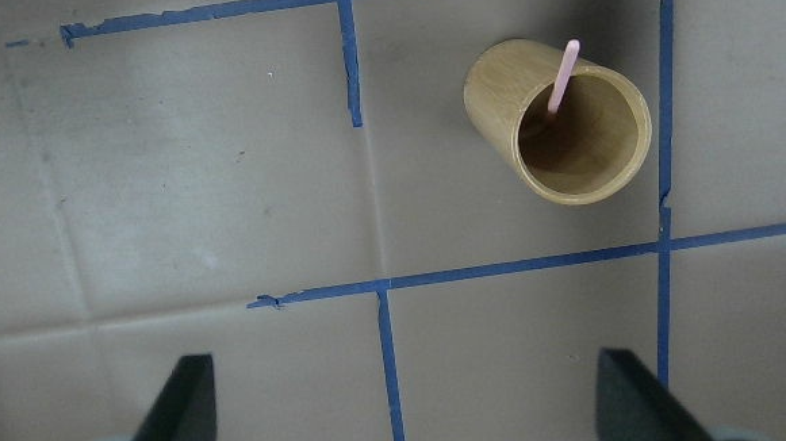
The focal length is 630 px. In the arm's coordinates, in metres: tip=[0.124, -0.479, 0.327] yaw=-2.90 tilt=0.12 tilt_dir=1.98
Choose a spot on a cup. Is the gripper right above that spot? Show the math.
Cup: at (579, 153)
Going straight down, the gripper lands at: (363, 123)
Offset right in the picture ≈ 0.143 m
Offset up in the picture ≈ -0.010 m
Picture right, in the arm's axes = (cos(yaw), sin(yaw)) = (cos(-2.90), sin(-2.90)) = (-0.971, -0.239)
Picture up, in the arm's axes = (-sin(yaw), cos(yaw)) = (0.239, -0.971)
Move = offset right × picture right + offset up × picture up = 0.143 × (-0.971, -0.239) + (-0.010) × (0.239, -0.971) = (-0.141, -0.024) m
Target = tip + move = (0.124, -0.479) + (-0.141, -0.024) = (-0.017, -0.503) m
Length of the move = √((-0.141)² + (-0.024)²) = 0.143 m
Lined up (within 0.02 m)? 0.143 ≥ 0.02, so no
